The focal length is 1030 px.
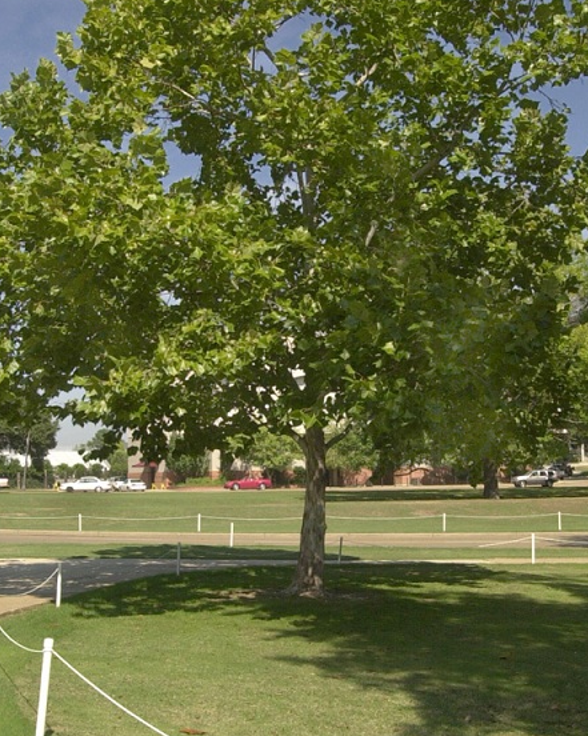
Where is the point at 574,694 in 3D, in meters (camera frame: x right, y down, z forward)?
(3.00, 3.48, 11.15)

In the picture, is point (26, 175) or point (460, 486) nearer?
point (26, 175)

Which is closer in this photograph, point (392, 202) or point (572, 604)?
point (392, 202)

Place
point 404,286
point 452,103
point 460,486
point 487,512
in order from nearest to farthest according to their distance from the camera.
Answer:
point 404,286 → point 452,103 → point 487,512 → point 460,486

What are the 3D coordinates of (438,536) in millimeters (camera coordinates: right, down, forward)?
(5288, 6177, 38109)

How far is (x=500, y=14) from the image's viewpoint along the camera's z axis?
16.6 metres

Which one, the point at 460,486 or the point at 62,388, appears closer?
the point at 62,388

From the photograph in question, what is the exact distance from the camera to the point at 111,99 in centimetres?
1596

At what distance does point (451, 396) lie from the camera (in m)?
14.6

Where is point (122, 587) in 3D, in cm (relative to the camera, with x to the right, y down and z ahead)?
(-339, 432, 2069)

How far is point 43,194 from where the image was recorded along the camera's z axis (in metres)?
14.0

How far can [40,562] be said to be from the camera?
86.7 ft

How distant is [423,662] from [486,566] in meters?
14.5

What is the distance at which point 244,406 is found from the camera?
1760 centimetres

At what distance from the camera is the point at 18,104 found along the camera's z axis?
16.9 metres

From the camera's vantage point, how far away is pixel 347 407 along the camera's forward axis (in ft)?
48.8

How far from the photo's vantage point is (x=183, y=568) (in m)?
24.9

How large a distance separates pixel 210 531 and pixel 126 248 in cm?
2756

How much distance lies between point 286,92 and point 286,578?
11.6m

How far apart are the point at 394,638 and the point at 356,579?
25.8ft

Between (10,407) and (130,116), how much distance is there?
5185 millimetres

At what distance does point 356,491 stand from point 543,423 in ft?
170

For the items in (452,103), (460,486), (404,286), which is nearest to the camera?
(404,286)
